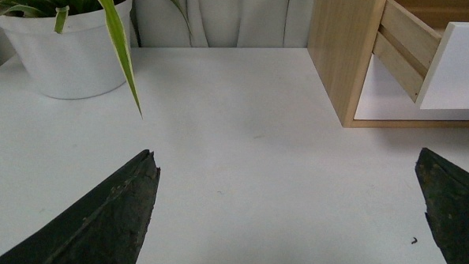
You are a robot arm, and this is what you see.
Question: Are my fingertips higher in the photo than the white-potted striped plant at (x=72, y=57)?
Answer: no

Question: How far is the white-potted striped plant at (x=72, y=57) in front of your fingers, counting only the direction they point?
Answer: 0.319 m

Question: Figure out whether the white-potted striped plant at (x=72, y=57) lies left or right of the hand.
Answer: left

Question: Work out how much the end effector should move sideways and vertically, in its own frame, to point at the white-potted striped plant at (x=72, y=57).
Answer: left 0.254 m; down 0.095 m

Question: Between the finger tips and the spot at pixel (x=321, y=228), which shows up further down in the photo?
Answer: the spot at pixel (x=321, y=228)

